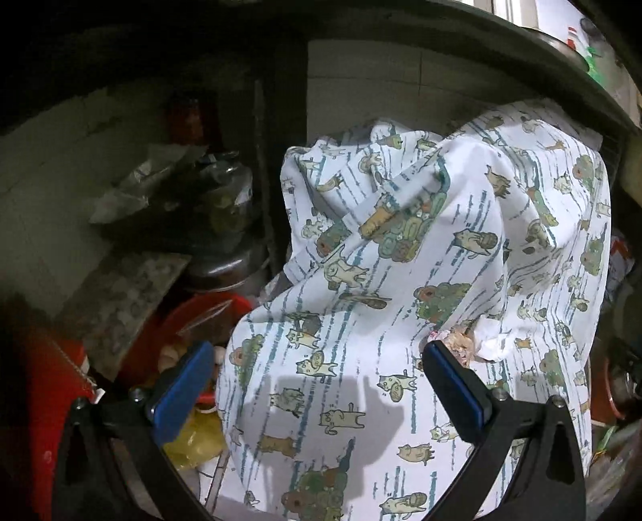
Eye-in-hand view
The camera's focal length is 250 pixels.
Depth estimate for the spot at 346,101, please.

53.4 centimetres.

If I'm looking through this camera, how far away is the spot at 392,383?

27.5 centimetres.

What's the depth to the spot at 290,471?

19.5 centimetres.

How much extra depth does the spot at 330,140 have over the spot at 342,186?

8.5 centimetres.

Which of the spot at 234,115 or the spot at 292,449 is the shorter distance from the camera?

The spot at 292,449.

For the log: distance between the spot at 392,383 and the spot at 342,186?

28.0 centimetres.

